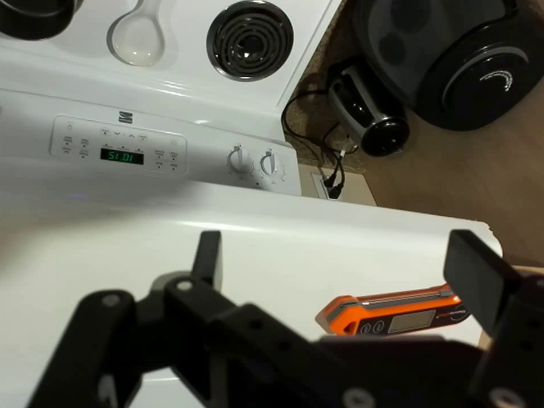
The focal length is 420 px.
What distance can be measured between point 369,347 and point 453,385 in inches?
0.71

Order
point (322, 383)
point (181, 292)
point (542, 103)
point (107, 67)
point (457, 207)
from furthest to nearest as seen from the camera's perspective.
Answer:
point (457, 207), point (107, 67), point (542, 103), point (181, 292), point (322, 383)

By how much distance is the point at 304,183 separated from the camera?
1087mm

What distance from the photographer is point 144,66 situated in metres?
0.88

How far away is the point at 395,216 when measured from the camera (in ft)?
1.20

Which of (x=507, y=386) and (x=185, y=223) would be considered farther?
(x=185, y=223)

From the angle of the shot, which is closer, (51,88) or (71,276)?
(71,276)

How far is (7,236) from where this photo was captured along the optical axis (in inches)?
9.31

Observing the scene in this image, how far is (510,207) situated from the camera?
0.81 metres

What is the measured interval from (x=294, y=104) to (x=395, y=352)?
1.04 metres

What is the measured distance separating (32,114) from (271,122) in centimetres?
52.4

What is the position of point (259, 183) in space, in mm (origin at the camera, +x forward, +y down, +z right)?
(876, -44, -26)

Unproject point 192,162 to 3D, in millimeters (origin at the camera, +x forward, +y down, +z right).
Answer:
(834, -84, -161)

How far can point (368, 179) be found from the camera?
3.984ft

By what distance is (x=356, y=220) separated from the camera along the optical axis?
34.1cm

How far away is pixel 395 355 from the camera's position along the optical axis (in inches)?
3.62

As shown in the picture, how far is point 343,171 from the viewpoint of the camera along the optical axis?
1.08 m

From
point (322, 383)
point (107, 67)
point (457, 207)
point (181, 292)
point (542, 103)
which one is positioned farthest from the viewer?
point (457, 207)

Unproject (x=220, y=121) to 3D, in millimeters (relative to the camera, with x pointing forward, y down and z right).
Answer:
(950, -189, -118)

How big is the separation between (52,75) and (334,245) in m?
0.75

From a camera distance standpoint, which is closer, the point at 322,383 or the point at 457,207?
the point at 322,383

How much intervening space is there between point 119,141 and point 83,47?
0.707 feet
